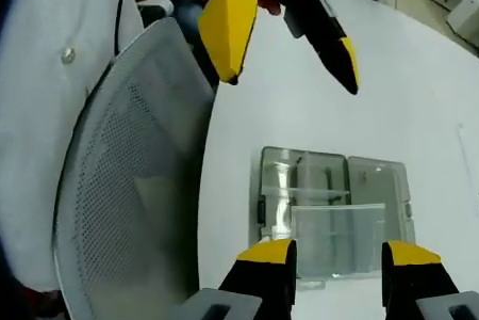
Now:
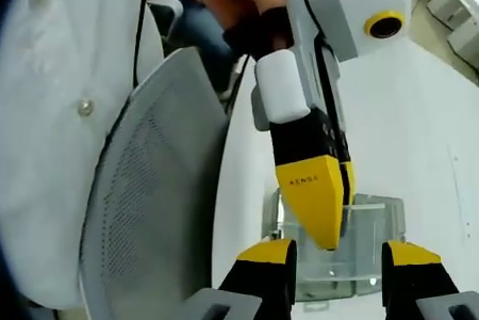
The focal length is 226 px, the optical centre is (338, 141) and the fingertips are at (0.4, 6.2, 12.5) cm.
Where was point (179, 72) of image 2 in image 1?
[159, 40]
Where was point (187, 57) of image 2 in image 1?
[168, 27]
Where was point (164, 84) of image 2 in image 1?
[144, 50]
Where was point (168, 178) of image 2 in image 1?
[150, 149]
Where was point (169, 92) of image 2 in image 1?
[150, 60]
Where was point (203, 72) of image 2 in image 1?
[185, 43]
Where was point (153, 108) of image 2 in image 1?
[133, 73]
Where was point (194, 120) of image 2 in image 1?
[176, 91]
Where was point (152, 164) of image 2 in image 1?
[133, 133]
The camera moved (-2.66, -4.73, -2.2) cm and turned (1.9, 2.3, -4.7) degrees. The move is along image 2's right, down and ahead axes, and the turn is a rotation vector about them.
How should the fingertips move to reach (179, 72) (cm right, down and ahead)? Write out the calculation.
In image 1: (159, 40)
Lens distortion: too large to triangulate
Depth ~ 19.2 cm
Right of the camera ~ -17.4 cm
Down from the camera ~ -7.6 cm
From the fingertips = (right, down, depth) - fingertips = (-17.4, -7.6, 19.2) - (0.4, 6.2, 12.5) = (-17.8, -13.8, 6.7) cm
Between the fingers? no
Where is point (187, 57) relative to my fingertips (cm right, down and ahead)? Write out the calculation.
In image 1: (168, 27)
Lens distortion: too large to triangulate
Depth ~ 19.7 cm
Right of the camera ~ -16.8 cm
Down from the camera ~ -9.4 cm
From the fingertips = (right, down, depth) - fingertips = (-16.8, -9.4, 19.7) - (0.4, 6.2, 12.5) = (-17.2, -15.6, 7.2) cm
Between the fingers? no
